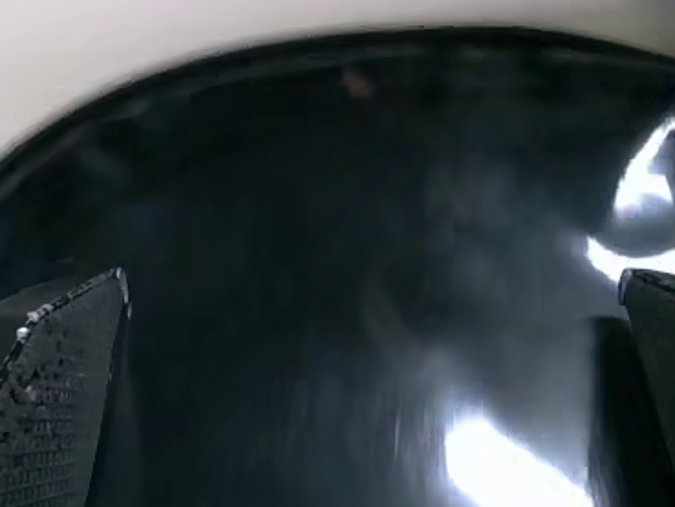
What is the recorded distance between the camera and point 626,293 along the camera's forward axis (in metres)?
0.107

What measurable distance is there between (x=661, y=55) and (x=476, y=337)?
74mm

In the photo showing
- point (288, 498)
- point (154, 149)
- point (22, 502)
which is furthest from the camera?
point (154, 149)

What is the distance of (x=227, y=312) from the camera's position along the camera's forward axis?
0.108m

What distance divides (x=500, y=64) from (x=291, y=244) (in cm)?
5.3

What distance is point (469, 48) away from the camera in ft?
0.448

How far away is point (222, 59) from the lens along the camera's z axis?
138 mm

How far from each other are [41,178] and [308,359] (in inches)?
2.07

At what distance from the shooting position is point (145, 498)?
90 millimetres

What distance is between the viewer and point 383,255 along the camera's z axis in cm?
11.5

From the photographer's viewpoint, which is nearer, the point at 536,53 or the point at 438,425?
the point at 438,425

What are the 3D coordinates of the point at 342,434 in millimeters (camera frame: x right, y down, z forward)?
(1, 24, 97)

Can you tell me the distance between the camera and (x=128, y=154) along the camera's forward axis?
122mm

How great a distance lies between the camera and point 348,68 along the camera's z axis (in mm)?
135

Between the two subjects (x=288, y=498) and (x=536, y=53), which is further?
(x=536, y=53)

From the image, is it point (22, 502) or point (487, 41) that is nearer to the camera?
point (22, 502)

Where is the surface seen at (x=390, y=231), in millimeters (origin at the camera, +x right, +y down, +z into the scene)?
(8, -4, 118)

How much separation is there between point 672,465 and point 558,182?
4.9 cm

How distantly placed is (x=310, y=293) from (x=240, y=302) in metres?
0.011

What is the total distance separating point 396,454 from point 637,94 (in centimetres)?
8.1

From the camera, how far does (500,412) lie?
0.327ft

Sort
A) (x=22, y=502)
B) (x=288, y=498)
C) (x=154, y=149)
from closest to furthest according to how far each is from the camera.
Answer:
(x=22, y=502), (x=288, y=498), (x=154, y=149)

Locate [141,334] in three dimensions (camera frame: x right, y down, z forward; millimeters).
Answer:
(-29, 12, 105)
